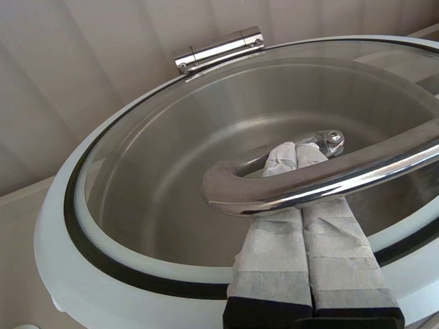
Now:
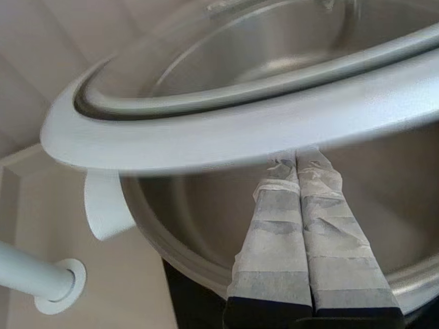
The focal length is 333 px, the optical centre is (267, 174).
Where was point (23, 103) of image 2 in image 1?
out of view
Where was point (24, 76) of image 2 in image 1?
out of view
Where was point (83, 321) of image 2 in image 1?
out of view
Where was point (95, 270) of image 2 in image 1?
out of view
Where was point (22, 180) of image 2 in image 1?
out of view
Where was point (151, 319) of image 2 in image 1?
out of view
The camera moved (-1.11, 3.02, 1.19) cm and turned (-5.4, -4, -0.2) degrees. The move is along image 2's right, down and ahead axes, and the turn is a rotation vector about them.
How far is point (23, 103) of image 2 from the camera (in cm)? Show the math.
Same point in image 1: out of view, so can't triangulate
Estimated depth: about 42.7 cm
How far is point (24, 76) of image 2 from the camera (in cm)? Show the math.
Same point in image 1: out of view, so can't triangulate
Estimated depth: about 40.6 cm
